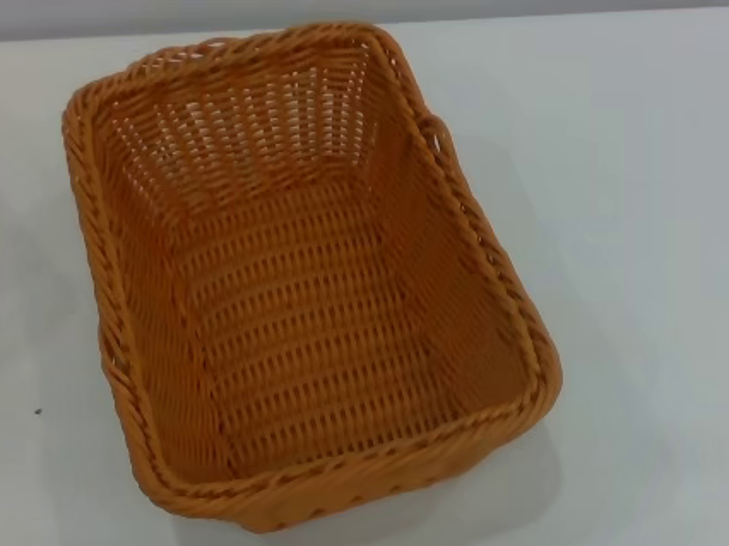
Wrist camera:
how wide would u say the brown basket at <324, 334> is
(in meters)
0.192 m.
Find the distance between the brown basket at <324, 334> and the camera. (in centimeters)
57.9 cm.
